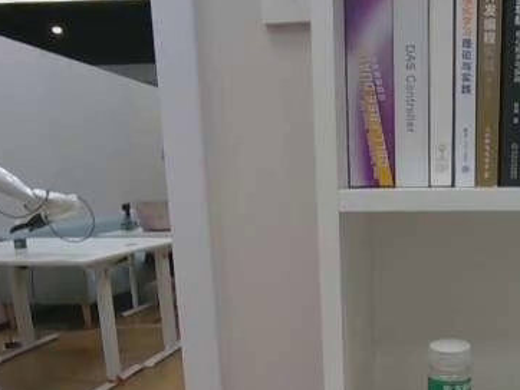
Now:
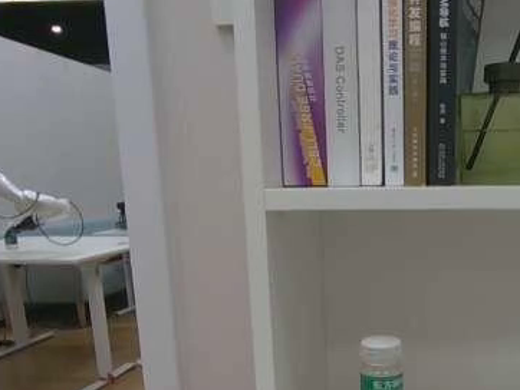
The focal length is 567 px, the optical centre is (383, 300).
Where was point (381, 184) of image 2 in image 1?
[451, 185]
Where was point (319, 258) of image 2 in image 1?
[369, 260]
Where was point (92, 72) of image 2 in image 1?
[95, 72]
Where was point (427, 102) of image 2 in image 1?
[500, 101]
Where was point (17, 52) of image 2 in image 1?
[22, 52]
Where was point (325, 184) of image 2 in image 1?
[393, 185]
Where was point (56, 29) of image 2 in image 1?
[57, 30]
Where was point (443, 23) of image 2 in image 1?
[518, 21]
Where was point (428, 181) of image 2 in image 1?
[500, 182]
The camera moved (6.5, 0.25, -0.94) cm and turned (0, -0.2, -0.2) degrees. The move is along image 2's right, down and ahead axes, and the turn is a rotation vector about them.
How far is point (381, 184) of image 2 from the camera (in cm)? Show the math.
In image 1: (451, 185)
Lens distortion: small
Without the rotation = (451, 185) rotated by (0, 0.2, 0.2) degrees = (453, 185)
Shift in x = 453 - 381 = 72 px
Pixels from centre = 453 - 383 = 70 px
Depth = (focal length * move right - pixels from centre * move ahead) / shift = (567 * 6.5 - 70 * (-0.94)) / 72 = (3685.5 - (-65.8)) / 72 = 3751.3 / 72 = 52.1 cm
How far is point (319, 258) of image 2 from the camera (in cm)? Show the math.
In image 1: (369, 260)
Lens distortion: small
Without the rotation = (369, 260) rotated by (0, 0.2, 0.2) degrees = (371, 260)
Shift in x = 371 - 319 = 52 px
Pixels from centre = 371 - 383 = -12 px
Depth = (focal length * move right - pixels from centre * move ahead) / shift = (567 * 6.5 - (-12) * (-0.94)) / 52 = (3685.5 - 11.28) / 52 = 3674.22 / 52 = 70.7 cm
